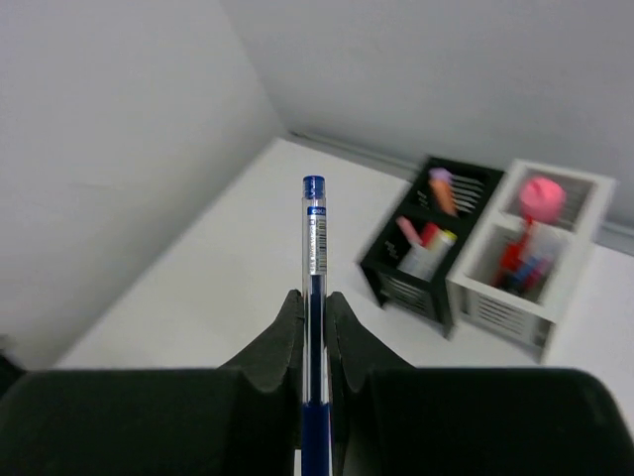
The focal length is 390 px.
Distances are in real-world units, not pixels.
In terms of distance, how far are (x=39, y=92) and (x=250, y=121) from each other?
429 millimetres

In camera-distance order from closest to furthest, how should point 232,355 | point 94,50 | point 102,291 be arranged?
1. point 232,355
2. point 94,50
3. point 102,291

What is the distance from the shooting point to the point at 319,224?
0.463 ft

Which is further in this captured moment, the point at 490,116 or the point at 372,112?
the point at 372,112

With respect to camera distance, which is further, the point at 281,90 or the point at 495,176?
the point at 281,90

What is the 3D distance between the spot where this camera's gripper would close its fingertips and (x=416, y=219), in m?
0.357

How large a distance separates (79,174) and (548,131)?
2.573ft

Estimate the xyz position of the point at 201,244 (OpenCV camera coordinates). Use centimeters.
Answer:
(-24.6, 0.3, 78.0)

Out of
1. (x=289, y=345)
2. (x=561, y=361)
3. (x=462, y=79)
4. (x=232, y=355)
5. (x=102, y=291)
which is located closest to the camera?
(x=289, y=345)

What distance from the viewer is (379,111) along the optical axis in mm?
720

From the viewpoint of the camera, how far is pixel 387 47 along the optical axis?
1.957 ft

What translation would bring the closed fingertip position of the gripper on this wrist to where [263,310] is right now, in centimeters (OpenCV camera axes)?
(-9.7, 8.9, 48.8)

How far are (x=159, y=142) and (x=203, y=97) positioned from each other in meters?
0.136

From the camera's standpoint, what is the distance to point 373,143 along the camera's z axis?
80.3cm

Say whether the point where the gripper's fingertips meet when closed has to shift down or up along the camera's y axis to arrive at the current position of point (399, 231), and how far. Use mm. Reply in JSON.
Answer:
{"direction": "up", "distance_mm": 36}

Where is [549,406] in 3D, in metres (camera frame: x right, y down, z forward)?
(0.019, 0.014, 0.033)

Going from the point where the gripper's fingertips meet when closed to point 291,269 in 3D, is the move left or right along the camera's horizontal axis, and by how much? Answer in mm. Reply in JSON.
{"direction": "left", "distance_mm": 53}

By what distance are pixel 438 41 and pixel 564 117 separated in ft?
0.636

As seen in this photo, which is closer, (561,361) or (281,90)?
(561,361)

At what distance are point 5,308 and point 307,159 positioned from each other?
64.0 centimetres

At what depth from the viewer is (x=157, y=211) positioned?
860 mm

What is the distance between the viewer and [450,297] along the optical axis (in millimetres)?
442

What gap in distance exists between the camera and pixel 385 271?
0.451m

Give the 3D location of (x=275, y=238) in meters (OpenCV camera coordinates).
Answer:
(-0.089, -0.008, 0.721)

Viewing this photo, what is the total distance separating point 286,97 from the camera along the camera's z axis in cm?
90.0

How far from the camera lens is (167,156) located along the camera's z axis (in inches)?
32.66

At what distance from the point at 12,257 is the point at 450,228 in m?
0.747
